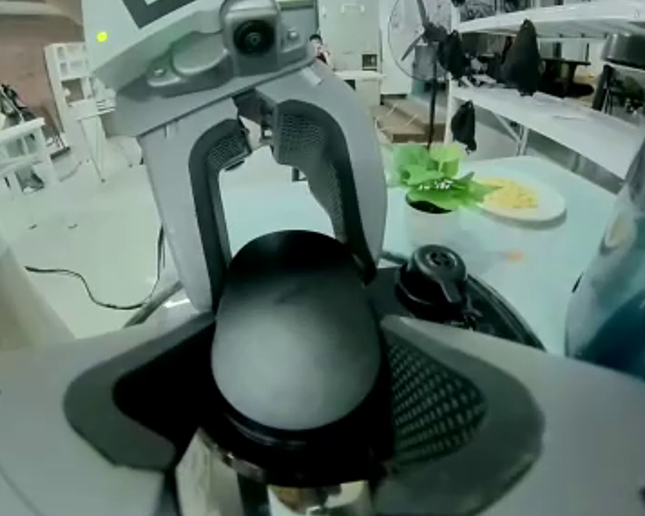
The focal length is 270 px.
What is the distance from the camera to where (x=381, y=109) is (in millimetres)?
3521

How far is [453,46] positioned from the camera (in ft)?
3.629

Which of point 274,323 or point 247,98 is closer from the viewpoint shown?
point 274,323

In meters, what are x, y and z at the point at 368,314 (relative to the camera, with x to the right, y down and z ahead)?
(0.016, 0.020, 0.097)

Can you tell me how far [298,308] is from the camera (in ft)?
0.311

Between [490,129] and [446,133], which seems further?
[490,129]

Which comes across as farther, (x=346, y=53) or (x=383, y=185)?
(x=346, y=53)

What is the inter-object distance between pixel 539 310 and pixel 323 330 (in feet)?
0.694

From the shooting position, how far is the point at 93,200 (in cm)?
188.8

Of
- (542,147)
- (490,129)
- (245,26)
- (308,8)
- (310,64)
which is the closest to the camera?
(245,26)

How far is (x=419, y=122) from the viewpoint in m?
2.691

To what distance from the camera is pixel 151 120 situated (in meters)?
0.101

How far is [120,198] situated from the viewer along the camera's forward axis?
1887mm

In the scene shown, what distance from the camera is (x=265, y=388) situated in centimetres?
7.6

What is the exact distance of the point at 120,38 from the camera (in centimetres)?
6.9

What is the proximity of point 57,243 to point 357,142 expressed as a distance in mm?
2213

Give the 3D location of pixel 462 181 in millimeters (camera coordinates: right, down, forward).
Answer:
(125, -62, 222)

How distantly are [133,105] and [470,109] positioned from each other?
1521 millimetres

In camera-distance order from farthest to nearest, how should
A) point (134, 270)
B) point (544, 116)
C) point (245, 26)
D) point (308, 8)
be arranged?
point (308, 8) → point (134, 270) → point (544, 116) → point (245, 26)

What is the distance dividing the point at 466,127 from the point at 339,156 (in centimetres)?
143.4

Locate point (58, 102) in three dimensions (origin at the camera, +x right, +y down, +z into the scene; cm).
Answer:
(-426.3, -223.0, 277.2)

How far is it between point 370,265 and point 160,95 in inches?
5.04

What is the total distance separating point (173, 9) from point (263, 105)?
0.208 feet
